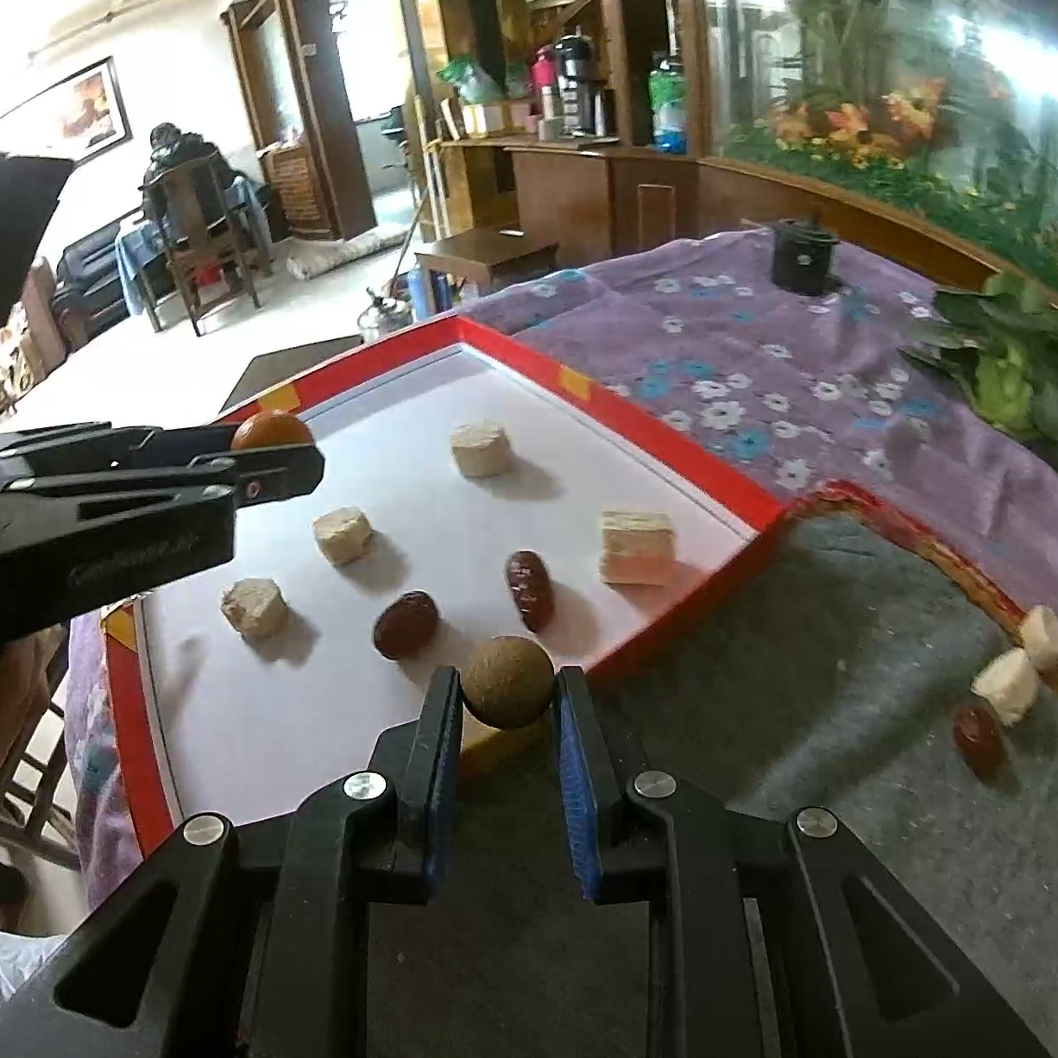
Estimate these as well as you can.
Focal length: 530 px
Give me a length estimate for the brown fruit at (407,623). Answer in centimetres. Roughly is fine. Looks like 3 centimetres.
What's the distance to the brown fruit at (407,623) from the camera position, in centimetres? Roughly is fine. It's roughly 19 centimetres from the lens.
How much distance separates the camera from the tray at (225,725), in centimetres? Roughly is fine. The depth is 18 centimetres.
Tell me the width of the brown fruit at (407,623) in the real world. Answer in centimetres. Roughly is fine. roughly 2 centimetres
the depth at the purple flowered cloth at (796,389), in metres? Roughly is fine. Somewhere near 0.29 metres.
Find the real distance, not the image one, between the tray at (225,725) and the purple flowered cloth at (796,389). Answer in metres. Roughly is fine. ~0.36 metres
